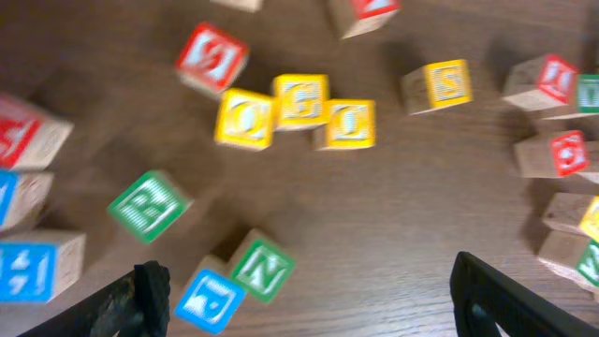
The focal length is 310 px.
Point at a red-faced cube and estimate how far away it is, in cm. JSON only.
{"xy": [212, 59], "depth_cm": 17.6}
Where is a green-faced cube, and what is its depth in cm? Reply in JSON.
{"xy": [153, 204], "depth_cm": 16.9}
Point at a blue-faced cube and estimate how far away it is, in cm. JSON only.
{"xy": [42, 252], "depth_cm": 15.8}
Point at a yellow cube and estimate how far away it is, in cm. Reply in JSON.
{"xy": [244, 124], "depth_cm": 18.0}
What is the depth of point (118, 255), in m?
0.193
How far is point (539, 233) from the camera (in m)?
0.266
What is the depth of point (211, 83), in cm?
17.6
